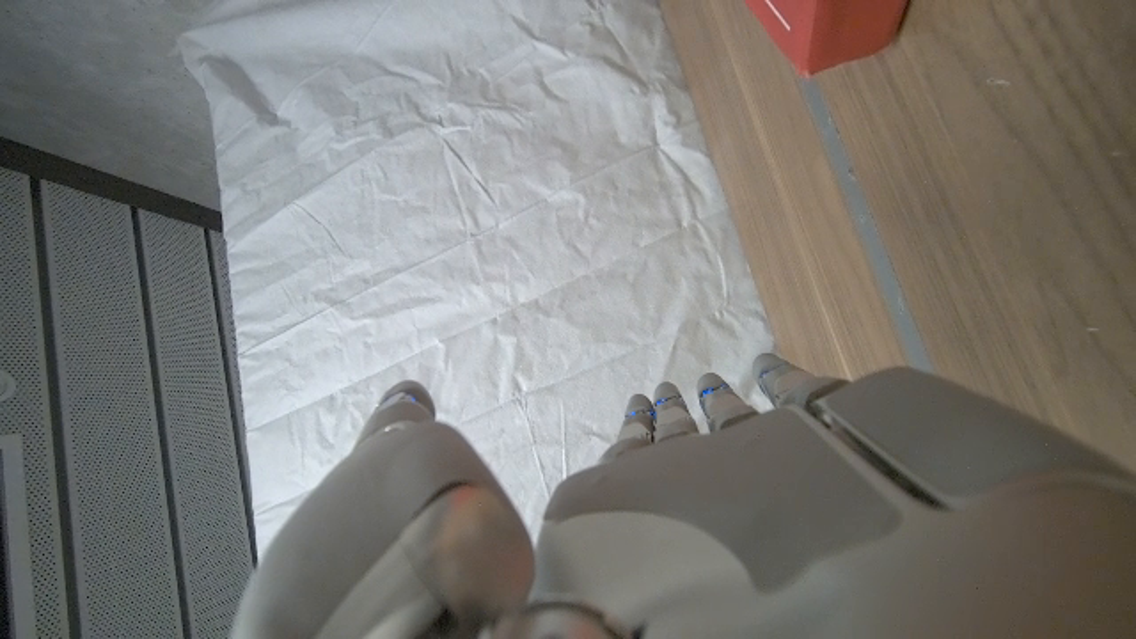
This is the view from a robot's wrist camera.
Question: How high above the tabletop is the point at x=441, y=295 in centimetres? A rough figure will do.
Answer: 42

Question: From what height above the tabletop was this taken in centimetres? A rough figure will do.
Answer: 13

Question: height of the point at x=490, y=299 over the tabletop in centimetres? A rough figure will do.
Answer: 34

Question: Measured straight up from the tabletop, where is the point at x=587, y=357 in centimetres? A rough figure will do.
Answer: 23

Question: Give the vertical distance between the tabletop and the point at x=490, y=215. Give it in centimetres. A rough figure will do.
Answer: 31

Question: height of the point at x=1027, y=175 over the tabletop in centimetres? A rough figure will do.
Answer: 0

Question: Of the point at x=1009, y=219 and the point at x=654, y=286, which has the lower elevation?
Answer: point at x=1009, y=219

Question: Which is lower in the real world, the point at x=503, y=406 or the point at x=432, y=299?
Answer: point at x=503, y=406

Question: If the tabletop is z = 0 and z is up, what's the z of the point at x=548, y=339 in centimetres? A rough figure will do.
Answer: 28

